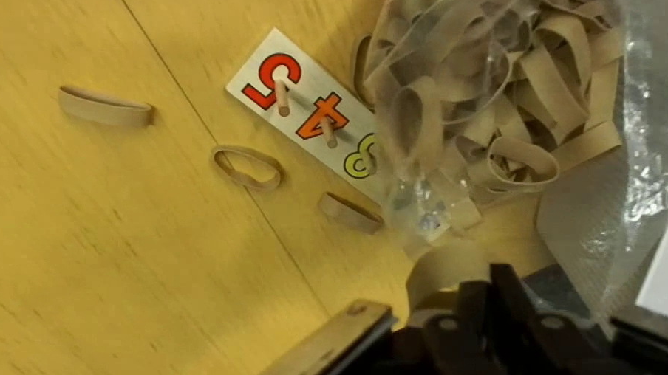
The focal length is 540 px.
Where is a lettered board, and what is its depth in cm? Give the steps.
Location: (322, 100)
Edge pixels: (302, 147), (347, 90)
Size in the image = sqrt((347 - 302)**2 + (147 - 90)**2) = 73 px
True size ~ 5.2 cm
Distance = focal length * true size / size in the image = 540 * 5.2 / 73 = 38.5 cm
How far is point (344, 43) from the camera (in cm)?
36.9
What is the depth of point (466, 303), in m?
0.145
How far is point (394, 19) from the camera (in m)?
0.245
